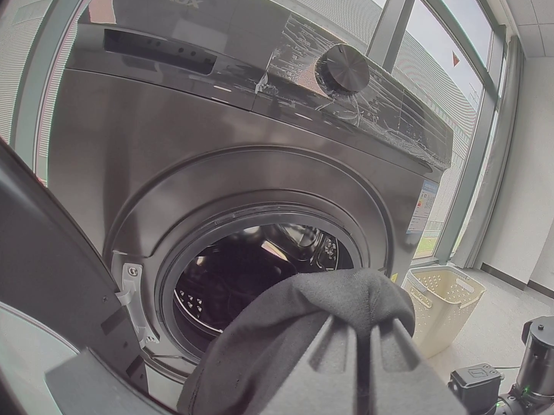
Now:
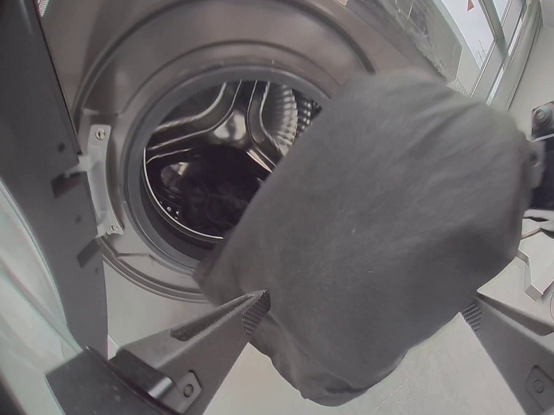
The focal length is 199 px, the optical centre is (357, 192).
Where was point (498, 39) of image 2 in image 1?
[486, 85]
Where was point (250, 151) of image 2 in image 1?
[264, 243]
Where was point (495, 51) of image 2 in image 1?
[486, 97]
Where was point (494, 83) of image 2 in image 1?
[492, 127]
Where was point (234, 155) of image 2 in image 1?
[249, 249]
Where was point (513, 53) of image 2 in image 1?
[504, 95]
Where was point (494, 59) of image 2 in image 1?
[487, 105]
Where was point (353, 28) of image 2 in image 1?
[348, 158]
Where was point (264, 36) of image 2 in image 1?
[267, 185]
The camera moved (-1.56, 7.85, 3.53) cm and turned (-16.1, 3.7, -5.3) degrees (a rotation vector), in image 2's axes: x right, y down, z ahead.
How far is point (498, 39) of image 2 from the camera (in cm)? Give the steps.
In image 1: (486, 85)
Lens distortion: too large to triangulate
Depth by eye ≈ 139.3 cm
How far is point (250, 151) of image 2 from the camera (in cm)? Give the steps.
In image 1: (264, 243)
Lens distortion: too large to triangulate
Depth by eye ≈ 47.1 cm
